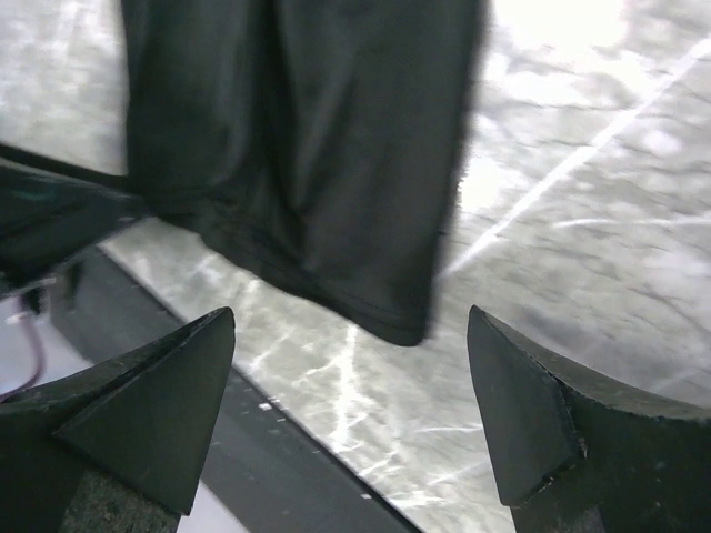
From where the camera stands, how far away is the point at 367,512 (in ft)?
0.787

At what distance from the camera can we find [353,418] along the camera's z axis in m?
0.229

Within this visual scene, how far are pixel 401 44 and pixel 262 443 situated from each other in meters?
0.240

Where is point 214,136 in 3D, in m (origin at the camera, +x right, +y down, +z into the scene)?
(-0.078, -0.067, 0.228)

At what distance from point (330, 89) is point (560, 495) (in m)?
0.163

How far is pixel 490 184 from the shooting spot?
15.9 centimetres

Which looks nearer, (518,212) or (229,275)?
(518,212)

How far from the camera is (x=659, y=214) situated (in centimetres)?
13.3

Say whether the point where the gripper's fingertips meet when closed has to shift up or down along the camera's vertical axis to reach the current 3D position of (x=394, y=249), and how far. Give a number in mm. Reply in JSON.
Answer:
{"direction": "up", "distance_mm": 25}

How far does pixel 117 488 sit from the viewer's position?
0.079m

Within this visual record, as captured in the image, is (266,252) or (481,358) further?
(266,252)

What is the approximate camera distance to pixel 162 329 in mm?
310

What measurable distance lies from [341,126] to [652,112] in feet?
0.363

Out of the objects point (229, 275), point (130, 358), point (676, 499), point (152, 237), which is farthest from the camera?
point (152, 237)

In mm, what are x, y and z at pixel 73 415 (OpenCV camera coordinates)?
(-46, 24, 68)

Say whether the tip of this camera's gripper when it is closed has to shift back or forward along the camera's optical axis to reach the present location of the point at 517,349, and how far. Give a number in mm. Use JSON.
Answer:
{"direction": "back", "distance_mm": 46}

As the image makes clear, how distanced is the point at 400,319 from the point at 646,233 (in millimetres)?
97

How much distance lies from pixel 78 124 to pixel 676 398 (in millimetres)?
377

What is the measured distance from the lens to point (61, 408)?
0.067 meters

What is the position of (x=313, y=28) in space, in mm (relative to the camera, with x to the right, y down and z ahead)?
(-21, -97, 178)

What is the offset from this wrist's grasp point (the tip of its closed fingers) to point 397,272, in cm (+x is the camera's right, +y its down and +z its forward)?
(1.9, -1.5, 3.8)

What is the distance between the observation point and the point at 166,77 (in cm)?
23.9

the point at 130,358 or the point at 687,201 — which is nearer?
the point at 130,358

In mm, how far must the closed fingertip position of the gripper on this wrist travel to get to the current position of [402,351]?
60

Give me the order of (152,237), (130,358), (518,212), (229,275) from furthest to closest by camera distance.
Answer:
(152,237) > (229,275) > (518,212) > (130,358)

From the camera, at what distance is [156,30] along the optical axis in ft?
0.771

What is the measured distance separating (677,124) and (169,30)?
23.5 cm
